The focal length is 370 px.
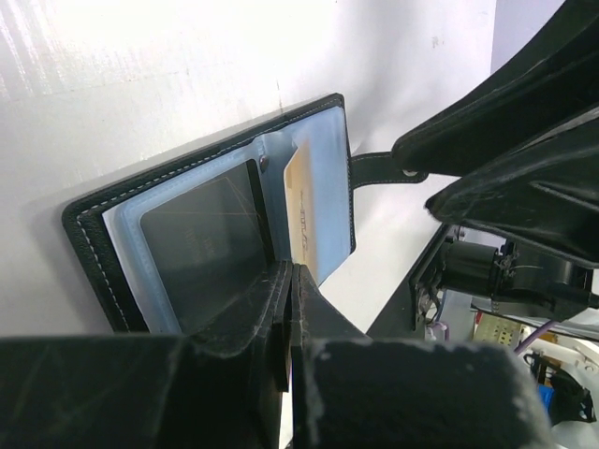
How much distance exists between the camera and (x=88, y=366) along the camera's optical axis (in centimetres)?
3.2

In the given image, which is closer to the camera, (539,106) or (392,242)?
(539,106)

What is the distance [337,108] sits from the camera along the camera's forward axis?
7.72 inches

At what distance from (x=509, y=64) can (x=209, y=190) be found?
0.14 meters

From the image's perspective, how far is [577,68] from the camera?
6.16 inches

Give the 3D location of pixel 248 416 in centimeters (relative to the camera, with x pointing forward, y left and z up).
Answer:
(6.0, 0.9, -3.1)

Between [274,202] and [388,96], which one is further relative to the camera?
[388,96]

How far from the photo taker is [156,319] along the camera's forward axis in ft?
0.41

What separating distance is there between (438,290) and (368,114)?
288 millimetres

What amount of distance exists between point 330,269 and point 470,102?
11.3cm

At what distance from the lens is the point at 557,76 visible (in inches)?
6.18

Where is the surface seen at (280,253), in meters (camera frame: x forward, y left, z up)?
(0.176, 0.011, -0.012)

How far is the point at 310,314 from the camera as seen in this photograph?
3.47 inches

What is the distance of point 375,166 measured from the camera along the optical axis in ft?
0.74

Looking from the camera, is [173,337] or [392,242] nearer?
[173,337]

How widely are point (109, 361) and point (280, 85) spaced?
157 mm

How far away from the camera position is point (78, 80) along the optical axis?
0.10 m
